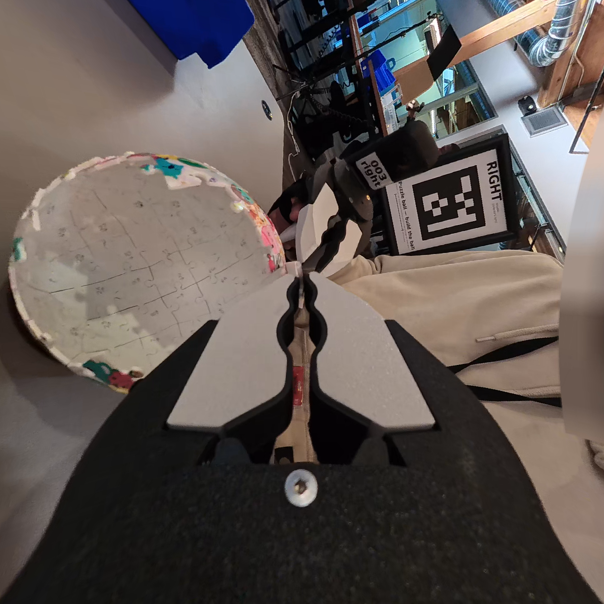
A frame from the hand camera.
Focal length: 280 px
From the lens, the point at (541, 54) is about 308 cm away.
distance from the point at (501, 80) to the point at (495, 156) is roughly 545 cm
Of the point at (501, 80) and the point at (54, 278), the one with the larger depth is the point at (501, 80).
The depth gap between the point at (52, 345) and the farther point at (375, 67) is 237 cm.
